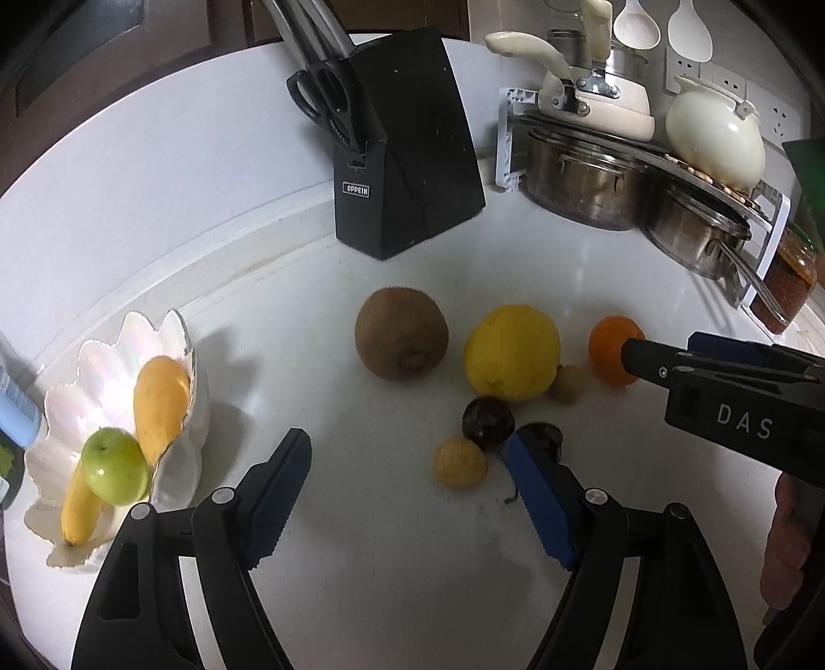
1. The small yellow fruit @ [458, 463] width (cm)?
The small yellow fruit @ [458, 463]: about 2.6 cm.
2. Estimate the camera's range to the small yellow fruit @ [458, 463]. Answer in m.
Somewhere near 0.141 m.
